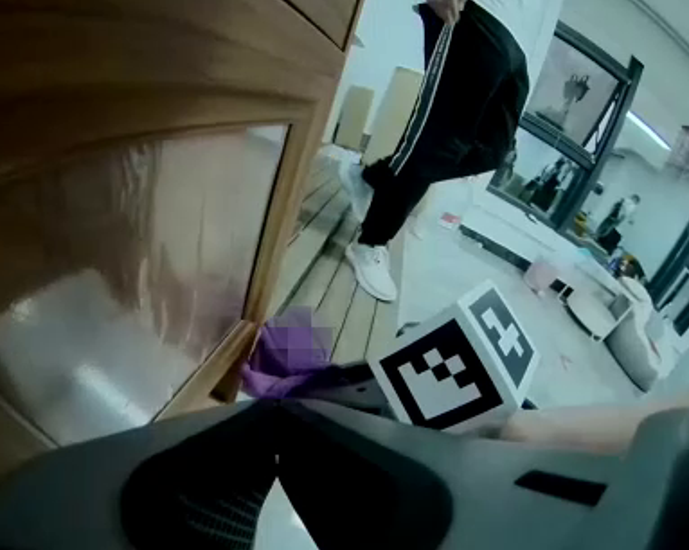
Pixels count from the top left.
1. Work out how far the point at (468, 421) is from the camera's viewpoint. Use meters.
0.14 m
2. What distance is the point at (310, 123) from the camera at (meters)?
0.16 m
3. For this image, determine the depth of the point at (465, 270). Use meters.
1.76 m
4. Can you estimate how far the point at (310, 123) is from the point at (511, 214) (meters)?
2.50 m
